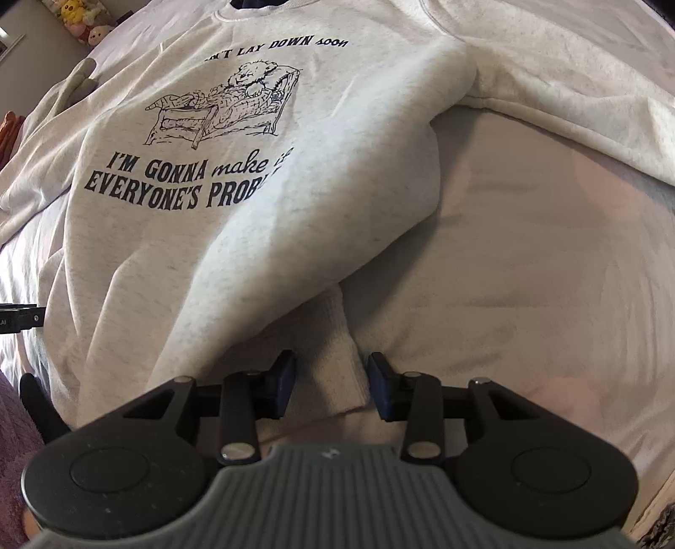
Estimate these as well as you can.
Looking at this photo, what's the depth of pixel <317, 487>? 4.7 cm
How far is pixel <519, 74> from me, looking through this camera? 15.0 cm
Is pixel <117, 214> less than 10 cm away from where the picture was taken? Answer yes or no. no
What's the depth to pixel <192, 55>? 29.4 cm
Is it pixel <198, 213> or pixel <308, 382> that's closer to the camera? pixel <308, 382>
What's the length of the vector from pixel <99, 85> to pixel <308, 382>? 67.8 cm
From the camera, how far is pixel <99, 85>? 40.4 cm
